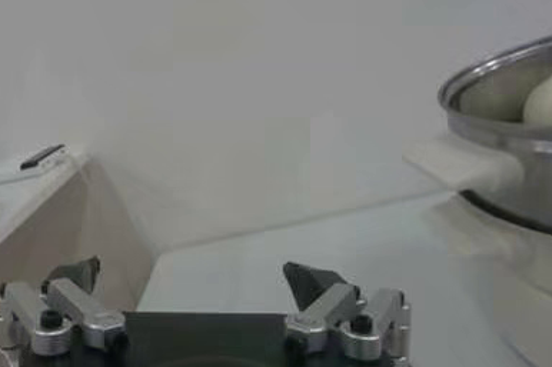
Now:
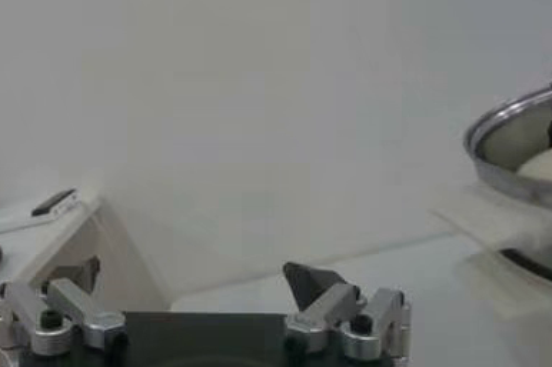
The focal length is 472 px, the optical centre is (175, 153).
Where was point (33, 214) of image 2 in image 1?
[22, 168]
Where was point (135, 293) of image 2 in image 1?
[119, 247]
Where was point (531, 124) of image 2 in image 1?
[506, 81]
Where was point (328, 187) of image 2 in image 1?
[312, 147]
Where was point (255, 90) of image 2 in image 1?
[243, 48]
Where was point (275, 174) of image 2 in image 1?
[260, 133]
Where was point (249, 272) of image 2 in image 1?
[233, 228]
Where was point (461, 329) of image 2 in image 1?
[430, 279]
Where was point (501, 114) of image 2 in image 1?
[477, 71]
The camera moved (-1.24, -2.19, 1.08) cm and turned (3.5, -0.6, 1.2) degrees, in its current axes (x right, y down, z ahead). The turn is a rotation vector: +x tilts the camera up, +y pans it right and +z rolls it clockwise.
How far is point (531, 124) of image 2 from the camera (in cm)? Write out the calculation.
In image 1: (506, 81)
Lens distortion: small
Without the rotation = (506, 81) rotated by (-3.5, 0.6, -1.2) degrees = (509, 103)
Parallax in x = 509 - 531 = -22 px
Pixels from centre = 509 - 175 = 334 px
Depth = (focal length × move right - pixels from centre × move ahead) / parallax = (472 × (-1.24) - 334 × 1.08) / (-22) = (-585.28 - 360.72) / (-22) = -946 / (-22) = 43.0 cm
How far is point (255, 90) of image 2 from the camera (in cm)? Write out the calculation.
In image 1: (243, 48)
Lens distortion: small
Without the rotation = (243, 48) rotated by (-3.5, 0.6, -1.2) degrees = (245, 76)
Parallax in y = 76 - 90 = -14 px
Pixels from centre = 76 - 153 = -77 px
Depth = (focal length × move down - pixels from centre × move ahead) / parallax = (472 × (-2.19) - (-77) × 1.08) / (-14) = (-1033.68 - (-83.16)) / (-14) = -950.52 / (-14) = 67.9 cm
